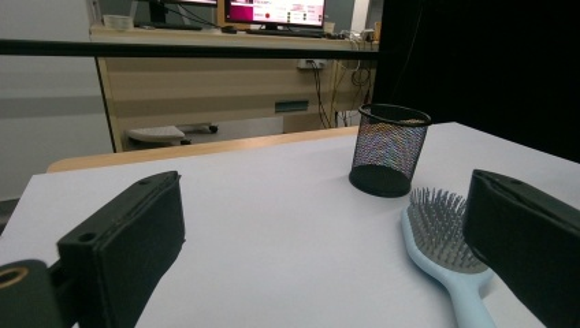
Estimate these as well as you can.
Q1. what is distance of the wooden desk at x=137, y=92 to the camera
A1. 128.5 cm

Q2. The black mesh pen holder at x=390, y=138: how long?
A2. 12.1 cm

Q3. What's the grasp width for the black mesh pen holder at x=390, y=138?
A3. 7.4 cm

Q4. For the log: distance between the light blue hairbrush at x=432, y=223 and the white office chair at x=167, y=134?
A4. 184.9 cm

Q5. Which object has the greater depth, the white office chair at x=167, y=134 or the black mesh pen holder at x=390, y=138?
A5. the white office chair

